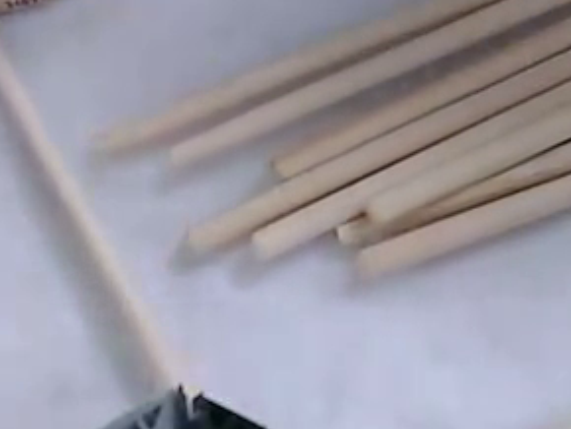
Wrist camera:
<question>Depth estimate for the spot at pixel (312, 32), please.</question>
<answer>The spot at pixel (312, 32) has a depth from the camera of 17.9 centimetres.</answer>
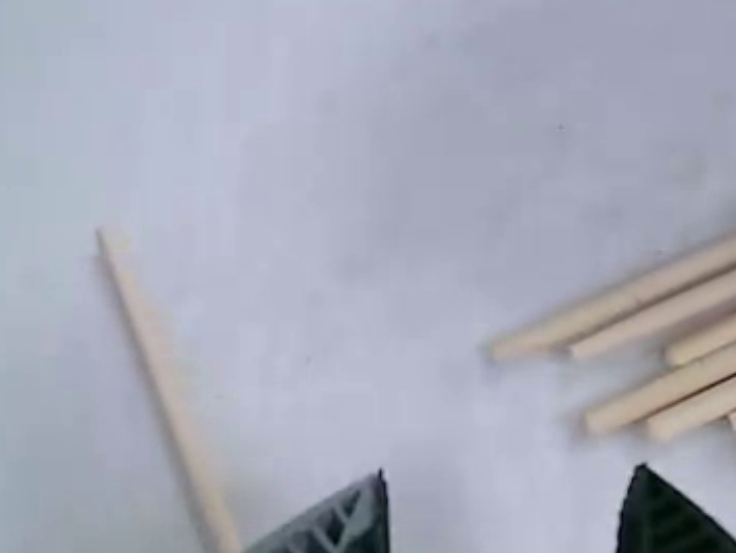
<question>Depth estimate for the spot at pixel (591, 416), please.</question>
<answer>The spot at pixel (591, 416) has a depth from the camera of 18.2 centimetres.</answer>
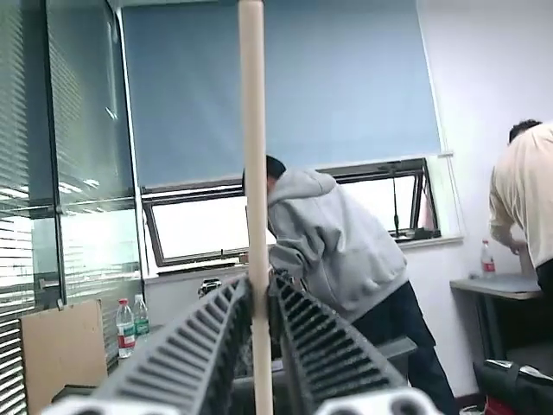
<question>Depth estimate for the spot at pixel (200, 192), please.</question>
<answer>The spot at pixel (200, 192) has a depth from the camera of 212.7 centimetres.</answer>
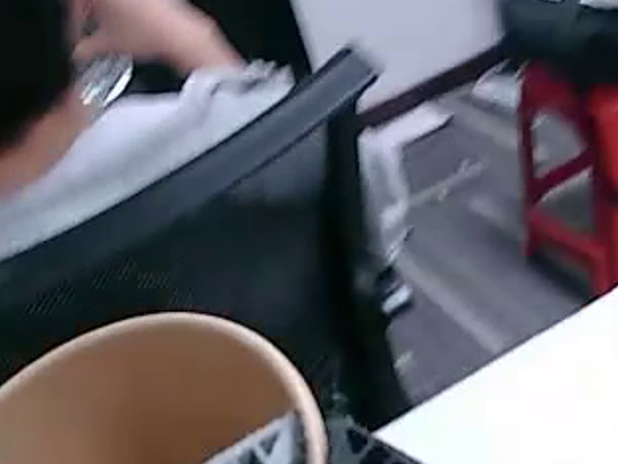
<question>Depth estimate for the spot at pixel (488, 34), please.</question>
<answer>The spot at pixel (488, 34) has a depth from the camera of 262.2 centimetres.</answer>
